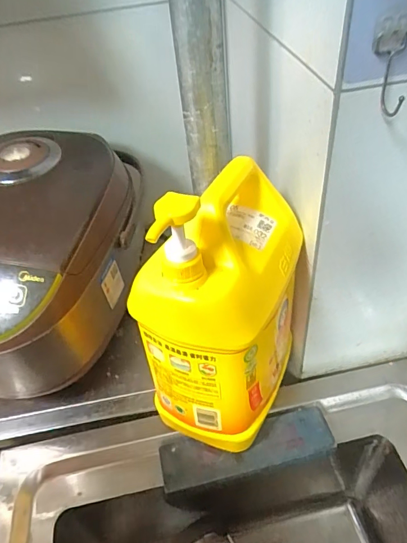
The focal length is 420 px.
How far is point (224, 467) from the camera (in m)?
0.485
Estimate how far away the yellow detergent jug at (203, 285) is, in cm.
42.2
